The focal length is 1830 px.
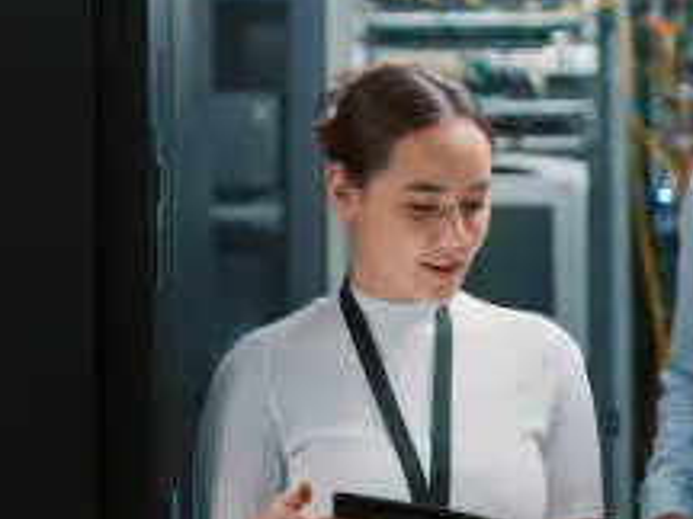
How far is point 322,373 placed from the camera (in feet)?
6.89

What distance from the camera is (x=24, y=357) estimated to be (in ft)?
6.22

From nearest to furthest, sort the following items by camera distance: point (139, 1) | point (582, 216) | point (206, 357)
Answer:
1. point (139, 1)
2. point (206, 357)
3. point (582, 216)

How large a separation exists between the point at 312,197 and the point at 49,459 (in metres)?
2.22

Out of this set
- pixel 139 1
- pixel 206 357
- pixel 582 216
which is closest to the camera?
pixel 139 1

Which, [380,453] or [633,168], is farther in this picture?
[633,168]

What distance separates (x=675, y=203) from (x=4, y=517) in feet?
6.78

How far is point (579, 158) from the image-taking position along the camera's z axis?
388 centimetres

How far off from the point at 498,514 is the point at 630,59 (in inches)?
76.9

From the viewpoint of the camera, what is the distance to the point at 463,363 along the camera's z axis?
82.5 inches

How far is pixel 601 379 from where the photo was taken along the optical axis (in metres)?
3.76

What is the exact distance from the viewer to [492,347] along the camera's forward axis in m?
2.12

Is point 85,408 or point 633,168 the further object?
point 633,168

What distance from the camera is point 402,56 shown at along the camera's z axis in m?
3.93

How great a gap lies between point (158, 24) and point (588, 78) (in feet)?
6.59

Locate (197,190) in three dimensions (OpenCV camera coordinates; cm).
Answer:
(-20, -9, 255)

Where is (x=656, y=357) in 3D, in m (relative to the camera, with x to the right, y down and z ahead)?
(0.63, 0.20, 3.71)

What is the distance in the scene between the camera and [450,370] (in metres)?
2.09

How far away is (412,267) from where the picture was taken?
2.12m

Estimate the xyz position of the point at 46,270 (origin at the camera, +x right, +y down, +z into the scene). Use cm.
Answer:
(-30, 1, 189)

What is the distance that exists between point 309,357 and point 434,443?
0.58ft

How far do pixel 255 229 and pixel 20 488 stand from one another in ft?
7.53

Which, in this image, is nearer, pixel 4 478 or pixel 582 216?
pixel 4 478
